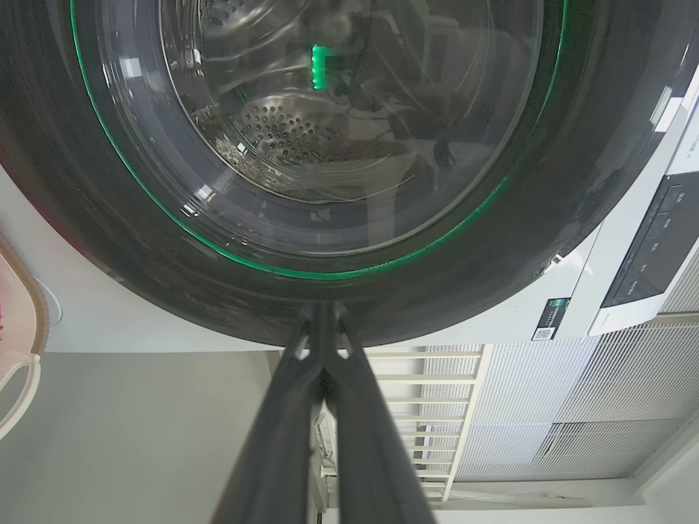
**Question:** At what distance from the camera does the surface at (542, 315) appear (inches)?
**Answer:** The camera is 15.6 inches from the surface at (542, 315).

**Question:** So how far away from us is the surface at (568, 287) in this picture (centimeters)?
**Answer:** It's about 37.5 centimeters away.

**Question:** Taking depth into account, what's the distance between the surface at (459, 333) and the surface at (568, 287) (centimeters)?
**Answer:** The distance is about 11.9 centimeters.

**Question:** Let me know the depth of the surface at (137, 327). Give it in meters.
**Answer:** About 0.389 meters from the camera.

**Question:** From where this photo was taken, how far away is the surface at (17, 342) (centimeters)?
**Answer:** Estimated at 33.7 centimeters.

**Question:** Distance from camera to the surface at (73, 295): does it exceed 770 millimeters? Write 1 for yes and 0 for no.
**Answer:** 0

